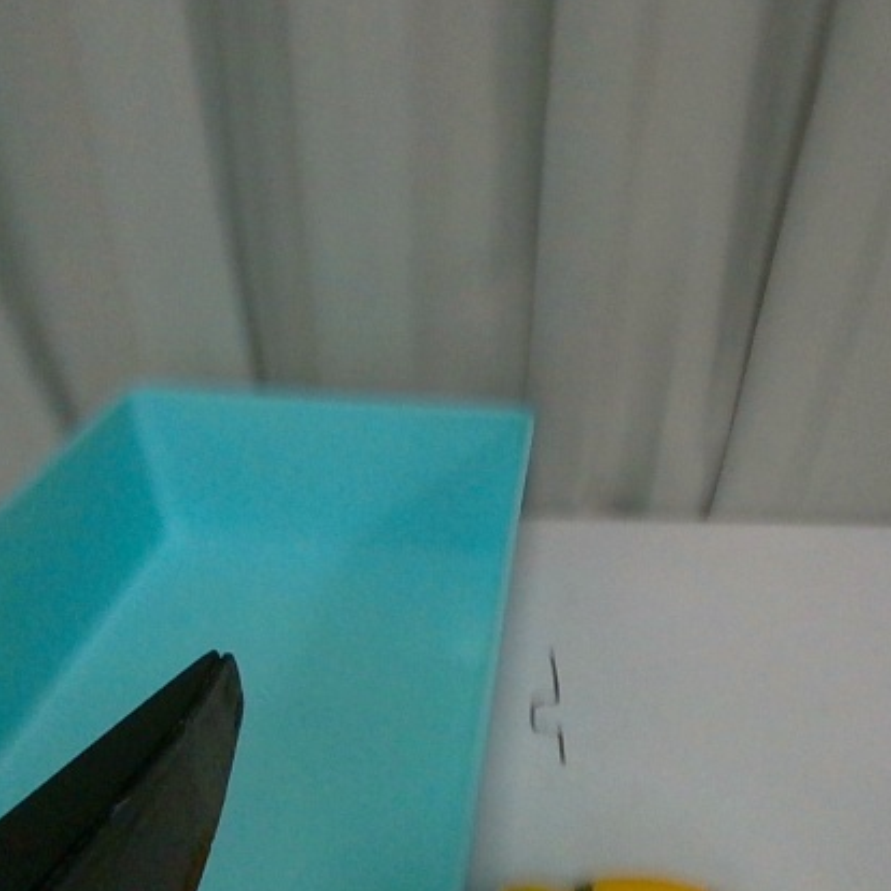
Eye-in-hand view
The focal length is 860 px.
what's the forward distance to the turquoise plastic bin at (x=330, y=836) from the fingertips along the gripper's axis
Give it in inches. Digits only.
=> 6.5
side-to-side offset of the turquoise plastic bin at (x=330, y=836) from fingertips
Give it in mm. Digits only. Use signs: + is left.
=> 79
